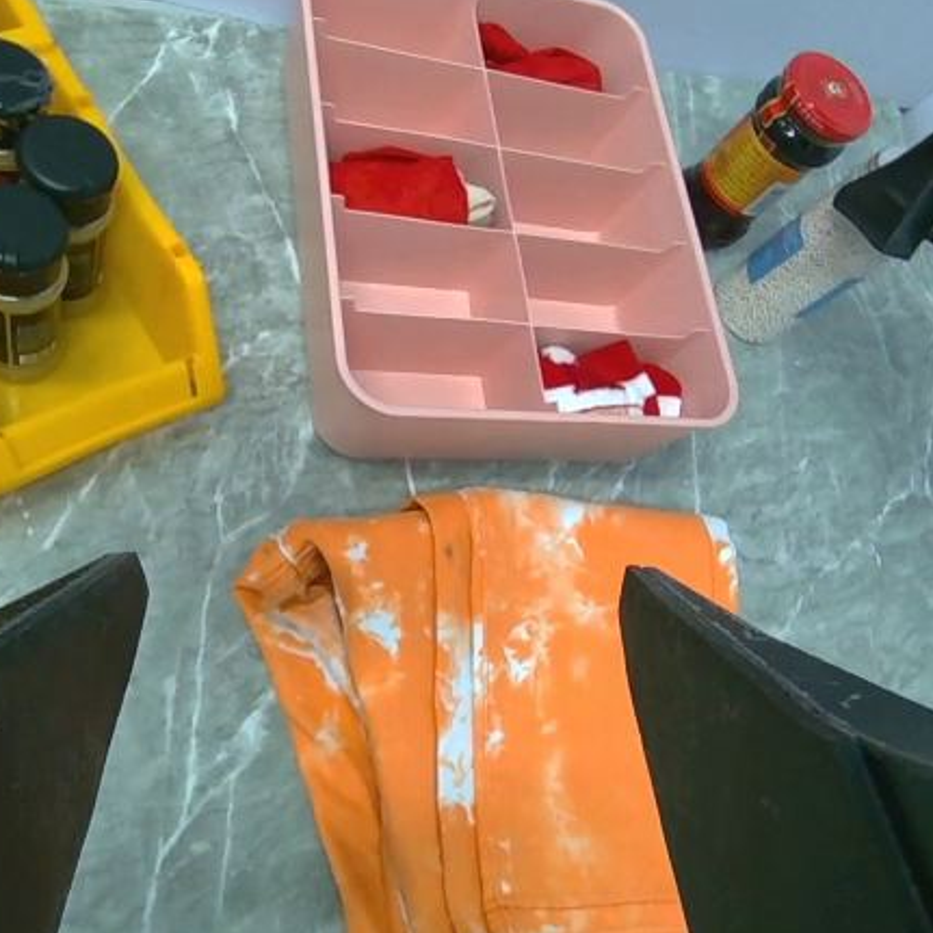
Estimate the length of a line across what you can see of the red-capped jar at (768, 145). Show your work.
Actual size ≈ 5.4 cm
Edge pixels: (744, 117), (797, 180)
Size in pixels = sqrt((797 - 744)^2 + (180 - 117)^2) = 82 px
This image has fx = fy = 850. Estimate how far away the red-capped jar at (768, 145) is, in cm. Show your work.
Distance from the camera = focal length * actual size / size in pixels = 850 * 5.4 / 82 = 56.0 cm
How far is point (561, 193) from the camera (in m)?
0.544
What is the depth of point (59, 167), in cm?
34.8
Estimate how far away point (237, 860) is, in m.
0.383
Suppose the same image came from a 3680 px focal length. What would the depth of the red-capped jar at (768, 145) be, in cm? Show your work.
Distance from the camera = focal length * actual size / size in pixels = 3680 * 5.4 / 82 = 242.3 cm
